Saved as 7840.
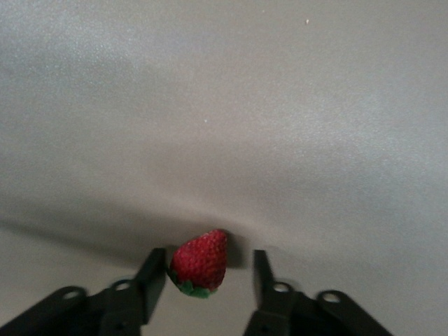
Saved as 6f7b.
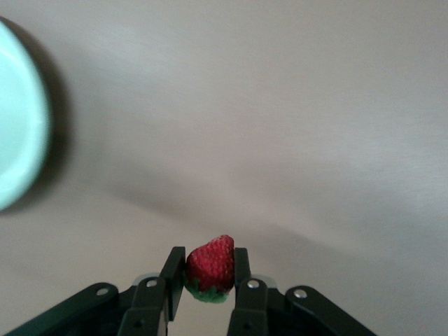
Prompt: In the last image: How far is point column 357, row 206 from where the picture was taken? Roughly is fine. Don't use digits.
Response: Two hundred forty-seven millimetres.

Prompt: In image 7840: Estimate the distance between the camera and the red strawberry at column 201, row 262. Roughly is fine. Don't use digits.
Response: One hundred forty millimetres.

